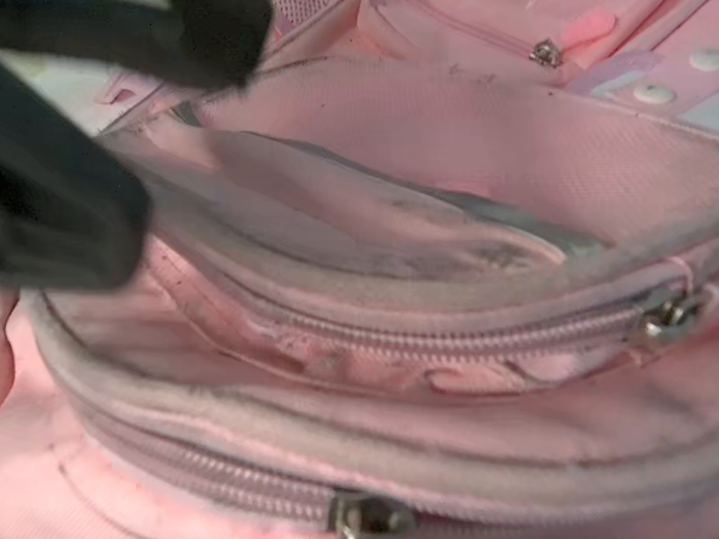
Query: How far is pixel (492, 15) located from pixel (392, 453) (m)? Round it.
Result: Roughly 0.25 m
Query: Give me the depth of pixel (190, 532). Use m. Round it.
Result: Roughly 0.10 m
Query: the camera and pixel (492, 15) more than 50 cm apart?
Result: No
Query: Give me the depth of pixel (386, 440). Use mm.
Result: Roughly 87 mm
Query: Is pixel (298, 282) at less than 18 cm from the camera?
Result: Yes
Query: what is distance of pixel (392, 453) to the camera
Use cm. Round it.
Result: Roughly 9 cm
